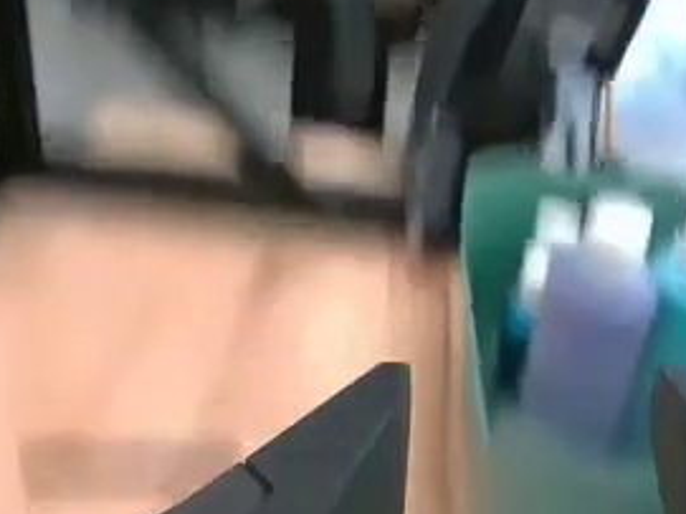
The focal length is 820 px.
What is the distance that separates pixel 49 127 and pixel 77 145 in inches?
1.29

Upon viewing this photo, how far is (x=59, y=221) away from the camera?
639 millimetres

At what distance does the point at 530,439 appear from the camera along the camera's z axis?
0.928 ft

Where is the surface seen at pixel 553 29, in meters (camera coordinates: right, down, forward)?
(0.084, -0.091, 0.318)

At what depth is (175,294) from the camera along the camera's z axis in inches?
22.05

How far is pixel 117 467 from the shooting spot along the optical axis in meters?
0.423

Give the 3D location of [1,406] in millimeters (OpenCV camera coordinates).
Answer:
(-175, 78, 458)

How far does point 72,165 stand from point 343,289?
251mm

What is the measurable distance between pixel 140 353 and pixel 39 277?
11.0 centimetres

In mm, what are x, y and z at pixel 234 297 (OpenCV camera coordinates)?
(-69, 27, 561)

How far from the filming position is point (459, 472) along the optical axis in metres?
0.430

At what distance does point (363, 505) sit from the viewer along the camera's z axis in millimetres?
76

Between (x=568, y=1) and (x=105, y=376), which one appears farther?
(x=105, y=376)

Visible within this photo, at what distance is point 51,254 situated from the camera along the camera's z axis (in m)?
0.595

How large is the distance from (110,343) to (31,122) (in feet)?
0.719

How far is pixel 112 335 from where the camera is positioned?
0.517 metres

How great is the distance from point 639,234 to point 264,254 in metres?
0.333

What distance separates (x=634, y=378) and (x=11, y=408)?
1.045 feet

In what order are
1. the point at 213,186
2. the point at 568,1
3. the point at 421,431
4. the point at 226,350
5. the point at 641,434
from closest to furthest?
the point at 568,1, the point at 641,434, the point at 421,431, the point at 226,350, the point at 213,186

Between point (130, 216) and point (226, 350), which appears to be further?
point (130, 216)

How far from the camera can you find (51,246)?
605mm

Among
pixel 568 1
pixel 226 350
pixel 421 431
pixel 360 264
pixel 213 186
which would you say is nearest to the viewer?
pixel 568 1

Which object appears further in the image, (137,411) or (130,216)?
(130,216)
